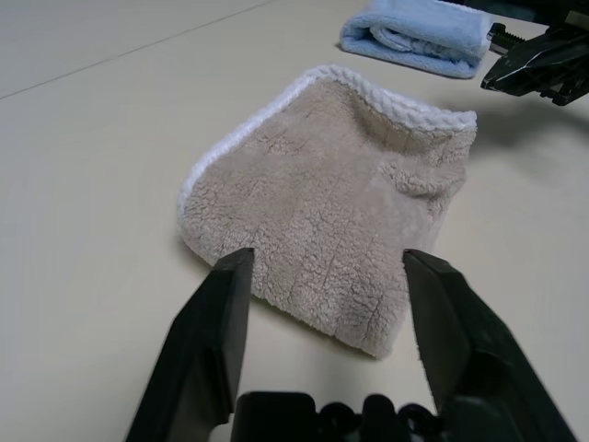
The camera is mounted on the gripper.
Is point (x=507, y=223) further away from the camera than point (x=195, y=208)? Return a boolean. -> True
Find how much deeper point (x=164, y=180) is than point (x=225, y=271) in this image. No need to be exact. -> Approximately 6 in
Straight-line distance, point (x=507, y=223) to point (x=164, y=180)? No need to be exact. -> Approximately 10 in
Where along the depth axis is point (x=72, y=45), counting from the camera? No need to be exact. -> Approximately 16 in
